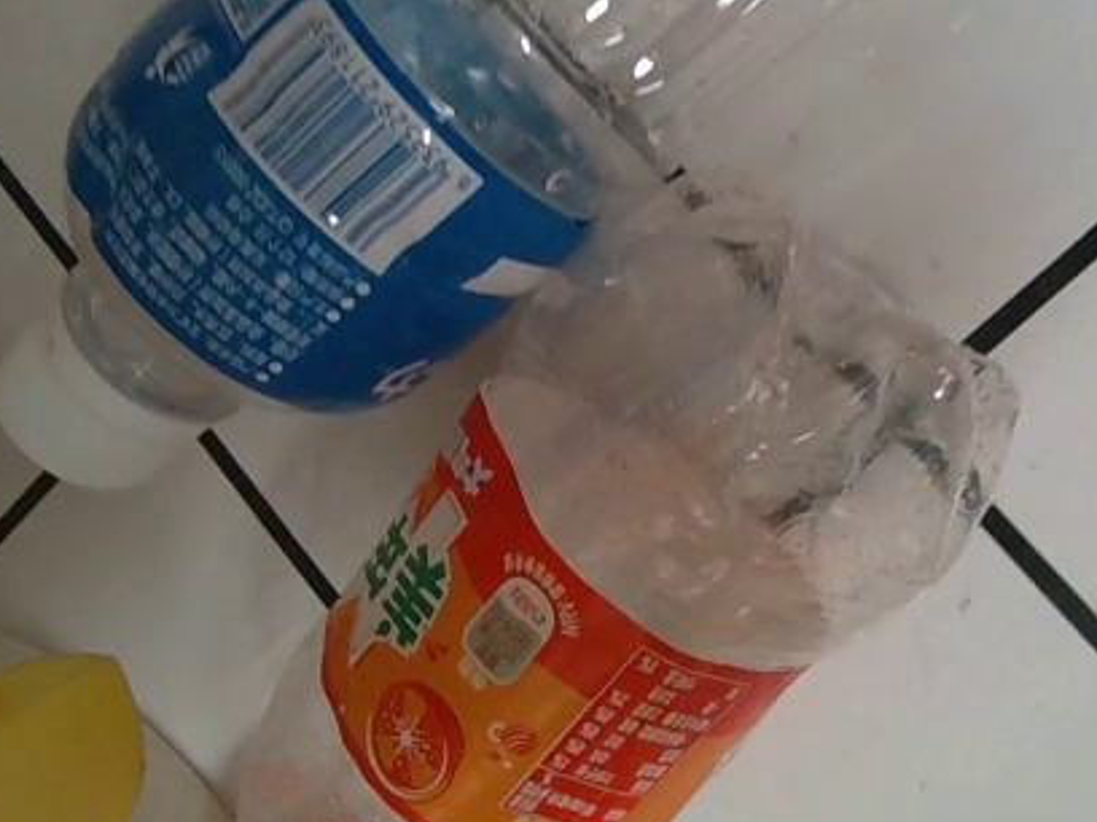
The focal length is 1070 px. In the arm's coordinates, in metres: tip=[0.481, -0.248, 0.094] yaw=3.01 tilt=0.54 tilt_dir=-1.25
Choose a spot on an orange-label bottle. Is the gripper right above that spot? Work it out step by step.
Orange-label bottle: at (592, 619)
Going straight down, the gripper lands at: (720, 630)
Error right in the image: about -0.014 m
Error up in the image: about 0.001 m
Image right, in the arm's axes = (cos(yaw), sin(yaw)) = (cos(3.01), sin(3.01)) = (-0.991, 0.131)
Image up, in the arm's axes = (-sin(yaw), cos(yaw)) = (-0.131, -0.991)
Move = error right * image right + error up * image up = -0.014 * (-0.991, 0.131) + 0.001 * (-0.131, -0.991) = (0.014, -0.003) m
Goal = tip + move = (0.481, -0.248) + (0.014, -0.003) = (0.495, -0.251) m
Length of the move = sqrt(0.014^2 + (-0.003)^2) = 0.014 m
Lined up (within 0.02 m)? 0.014 < 0.02, so yes
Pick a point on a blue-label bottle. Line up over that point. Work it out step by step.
Blue-label bottle: at (329, 159)
Going straight down, the gripper lands at: (720, 630)
Error right in the image: about -0.044 m
Error up in the image: about 0.054 m
Image right, in the arm's axes = (cos(yaw), sin(yaw)) = (cos(3.01), sin(3.01)) = (-0.991, 0.131)
Image up, in the arm's axes = (-sin(yaw), cos(yaw)) = (-0.131, -0.991)
Move = error right * image right + error up * image up = -0.044 * (-0.991, 0.131) + 0.054 * (-0.131, -0.991) = (0.037, -0.059) m
Goal = tip + move = (0.481, -0.248) + (0.037, -0.059) = (0.518, -0.307) m
Length of the move = sqrt(0.037^2 + (-0.059)^2) = 0.070 m
Lined up to begin with (within 0.02 m)? 0.070 >= 0.02, so no
